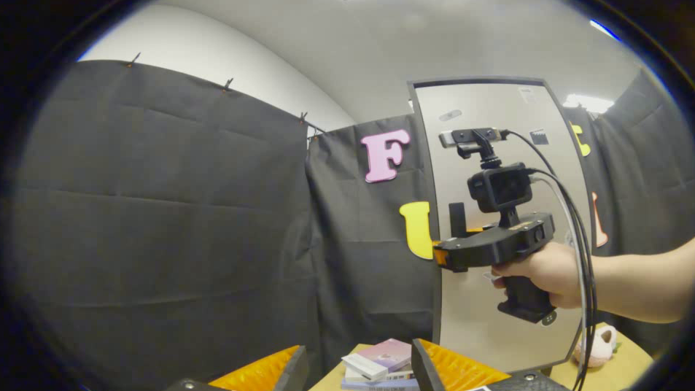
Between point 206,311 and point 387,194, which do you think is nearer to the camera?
point 206,311

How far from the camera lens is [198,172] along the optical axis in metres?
0.848

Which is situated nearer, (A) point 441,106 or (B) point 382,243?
(A) point 441,106

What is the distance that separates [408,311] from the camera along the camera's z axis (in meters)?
0.968

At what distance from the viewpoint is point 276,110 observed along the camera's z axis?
136.2 cm

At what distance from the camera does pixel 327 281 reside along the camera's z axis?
3.873 feet

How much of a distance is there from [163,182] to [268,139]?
671mm

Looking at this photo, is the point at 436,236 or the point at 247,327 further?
the point at 247,327

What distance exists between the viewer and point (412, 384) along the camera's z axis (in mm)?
443

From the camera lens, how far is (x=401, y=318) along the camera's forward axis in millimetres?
970

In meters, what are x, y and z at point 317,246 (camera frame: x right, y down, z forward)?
(-0.169, 0.323, 1.264)

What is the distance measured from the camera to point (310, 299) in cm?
118.4

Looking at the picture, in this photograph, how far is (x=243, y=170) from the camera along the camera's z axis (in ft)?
3.472

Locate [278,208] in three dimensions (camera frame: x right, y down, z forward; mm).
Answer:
(-365, 70, 1190)

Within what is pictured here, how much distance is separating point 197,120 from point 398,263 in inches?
48.88

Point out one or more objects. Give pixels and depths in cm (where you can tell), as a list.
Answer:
- pink plush slipper (598, 343)
- tall pale cabinet door (475, 313): 41.4 cm

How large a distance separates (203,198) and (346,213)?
0.766 metres

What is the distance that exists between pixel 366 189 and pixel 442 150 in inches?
31.96
